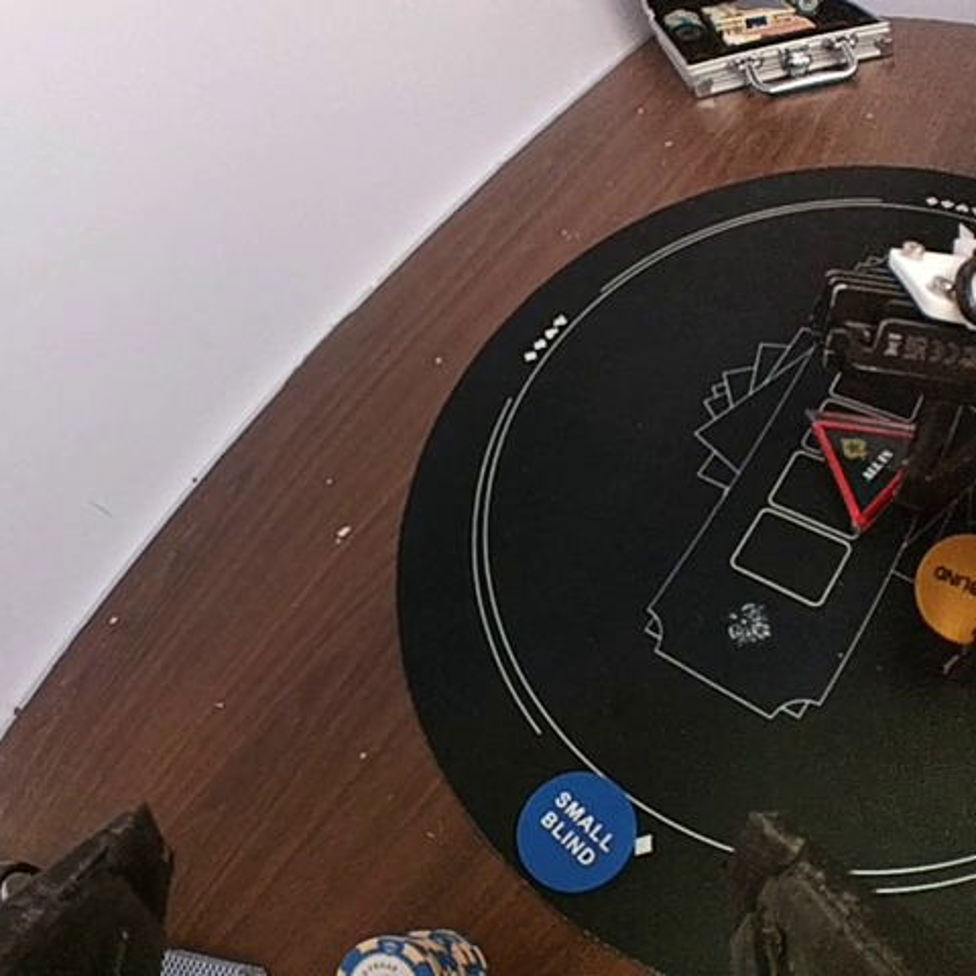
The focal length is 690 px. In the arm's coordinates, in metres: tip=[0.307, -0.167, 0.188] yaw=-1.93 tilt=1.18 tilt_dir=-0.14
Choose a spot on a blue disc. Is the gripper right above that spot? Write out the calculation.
Blue disc: pixel (576, 834)
Where the gripper would land: (663, 925)
Gap right in the picture: about -0.030 m
Gap up in the picture: about 0.041 m
Picture right, in the arm's axes = (cos(yaw), sin(yaw)) = (cos(-1.93), sin(-1.93)) = (-0.352, -0.936)
Picture up, in the arm's axes = (-sin(yaw), cos(yaw)) = (0.936, -0.352)
Move = gap right * picture right + gap up * picture up = -0.030 * (-0.352, -0.936) + 0.041 * (0.936, -0.352) = (0.049, 0.014) m
New position = tip + move = (0.307, -0.167) + (0.049, 0.014) = (0.356, -0.153) m
Length of the move = sqrt(0.049^2 + 0.014^2) = 0.051 m
Lined up (within 0.02 m)? 0.051 >= 0.02, so no
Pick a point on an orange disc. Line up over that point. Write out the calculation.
Orange disc: pixel (970, 570)
Where the gripper would land: (663, 925)
Gap right in the picture: about 0.151 m
Gap up in the picture: about 0.104 m
Picture right, in the arm's axes = (cos(yaw), sin(yaw)) = (cos(-1.93), sin(-1.93)) = (-0.352, -0.936)
Picture up, in the arm's axes = (-sin(yaw), cos(yaw)) = (0.936, -0.352)
Move = gap right * picture right + gap up * picture up = 0.151 * (-0.352, -0.936) + 0.104 * (0.936, -0.352) = (0.044, -0.178) m
New position = tip + move = (0.307, -0.167) + (0.044, -0.178) = (0.351, -0.345) m
Length of the move = sqrt(0.044^2 + (-0.178)^2) = 0.183 m
Lined up already (within 0.02 m)? 0.183 >= 0.02, so no
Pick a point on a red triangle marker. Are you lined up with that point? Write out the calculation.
Red triangle marker: pixel (865, 448)
Where the gripper would land: (663, 925)
Gap right in the picture: about 0.131 m
Gap up in the picture: about 0.181 m
Picture right, in the arm's axes = (cos(yaw), sin(yaw)) = (cos(-1.93), sin(-1.93)) = (-0.352, -0.936)
Picture up, in the arm's axes = (-sin(yaw), cos(yaw)) = (0.936, -0.352)
Move = gap right * picture right + gap up * picture up = 0.131 * (-0.352, -0.936) + 0.181 * (0.936, -0.352) = (0.123, -0.186) m
New position = tip + move = (0.307, -0.167) + (0.123, -0.186) = (0.430, -0.353) m
Length of the move = sqrt(0.123^2 + (-0.186)^2) = 0.223 m
Lined up (within 0.02 m)? 0.223 >= 0.02, so no
